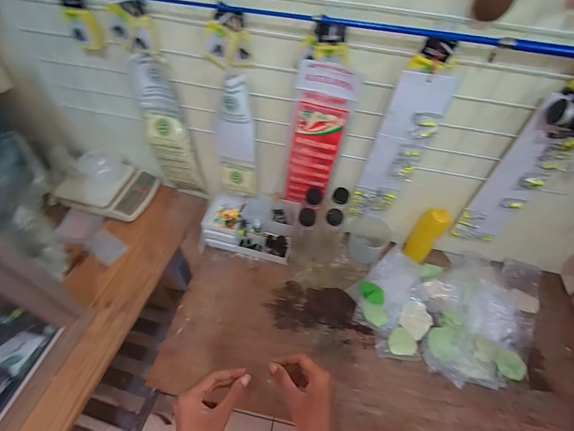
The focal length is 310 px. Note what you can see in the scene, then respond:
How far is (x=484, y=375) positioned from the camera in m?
0.686

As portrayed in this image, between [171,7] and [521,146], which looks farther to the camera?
[521,146]

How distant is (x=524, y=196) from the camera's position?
0.655 metres

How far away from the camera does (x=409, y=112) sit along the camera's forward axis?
0.561 m

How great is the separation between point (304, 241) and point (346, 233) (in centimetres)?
12.1

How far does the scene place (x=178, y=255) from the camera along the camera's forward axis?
0.880 m

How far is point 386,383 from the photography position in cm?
67.2

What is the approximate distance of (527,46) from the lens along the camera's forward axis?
449mm

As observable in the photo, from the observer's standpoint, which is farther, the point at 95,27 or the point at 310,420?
the point at 95,27

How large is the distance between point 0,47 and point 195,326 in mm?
728

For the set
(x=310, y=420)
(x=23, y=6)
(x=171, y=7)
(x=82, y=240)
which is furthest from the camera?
(x=82, y=240)

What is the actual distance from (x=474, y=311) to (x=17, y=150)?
114.7 cm

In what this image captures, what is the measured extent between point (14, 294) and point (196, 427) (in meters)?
0.353

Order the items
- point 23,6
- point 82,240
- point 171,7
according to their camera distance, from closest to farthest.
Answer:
point 171,7, point 23,6, point 82,240

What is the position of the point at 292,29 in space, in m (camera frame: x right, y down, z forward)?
(0.008, -0.304, 0.507)

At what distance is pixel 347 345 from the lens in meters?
0.727

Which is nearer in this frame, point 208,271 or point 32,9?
point 32,9

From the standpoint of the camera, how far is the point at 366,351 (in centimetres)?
71.8

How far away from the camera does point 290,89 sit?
0.592 m

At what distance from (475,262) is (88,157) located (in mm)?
1071

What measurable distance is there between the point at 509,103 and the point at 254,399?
761 mm

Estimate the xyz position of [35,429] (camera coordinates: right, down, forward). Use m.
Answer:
(-0.429, 0.365, 0.529)

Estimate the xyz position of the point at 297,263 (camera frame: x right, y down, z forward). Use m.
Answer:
(0.027, 0.131, 0.842)
